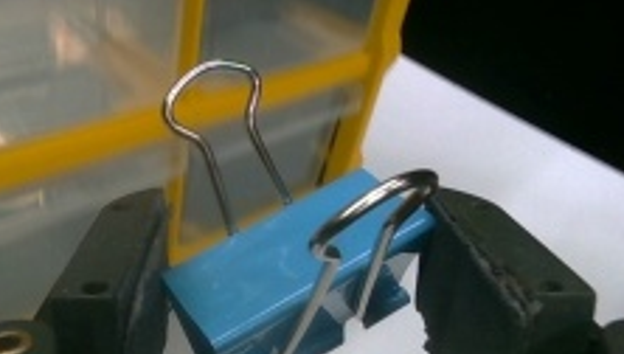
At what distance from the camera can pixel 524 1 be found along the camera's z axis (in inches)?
45.77

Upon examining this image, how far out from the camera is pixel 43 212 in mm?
218

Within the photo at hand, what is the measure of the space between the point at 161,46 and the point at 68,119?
45 mm

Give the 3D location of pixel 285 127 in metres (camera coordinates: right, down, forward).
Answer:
(-0.014, -0.024, 0.305)

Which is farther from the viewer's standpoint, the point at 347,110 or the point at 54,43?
the point at 347,110

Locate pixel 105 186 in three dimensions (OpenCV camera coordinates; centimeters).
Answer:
(-8.3, 0.4, 23.6)

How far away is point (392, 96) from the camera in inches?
22.51

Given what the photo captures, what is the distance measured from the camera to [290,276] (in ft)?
0.275

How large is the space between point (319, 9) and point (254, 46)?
4.1 cm

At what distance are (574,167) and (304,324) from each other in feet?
1.658

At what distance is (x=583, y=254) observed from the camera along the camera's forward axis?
442 millimetres

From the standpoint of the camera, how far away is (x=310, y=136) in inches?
13.76

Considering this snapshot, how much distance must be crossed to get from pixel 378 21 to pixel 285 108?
0.229 feet

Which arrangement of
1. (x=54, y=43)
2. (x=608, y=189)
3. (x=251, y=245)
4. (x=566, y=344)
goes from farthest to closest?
(x=608, y=189) > (x=54, y=43) > (x=251, y=245) > (x=566, y=344)

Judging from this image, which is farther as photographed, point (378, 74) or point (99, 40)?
point (378, 74)

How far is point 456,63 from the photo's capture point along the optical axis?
1285 mm

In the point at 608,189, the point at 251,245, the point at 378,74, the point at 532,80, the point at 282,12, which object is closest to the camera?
the point at 251,245

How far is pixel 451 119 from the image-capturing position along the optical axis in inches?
22.02

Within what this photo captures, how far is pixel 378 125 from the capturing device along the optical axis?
20.64 inches

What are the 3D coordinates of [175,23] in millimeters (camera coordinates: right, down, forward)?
(-52, -59, 230)

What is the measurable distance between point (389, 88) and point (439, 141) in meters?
0.087

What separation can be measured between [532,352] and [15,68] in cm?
18.5

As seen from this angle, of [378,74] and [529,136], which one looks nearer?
[378,74]
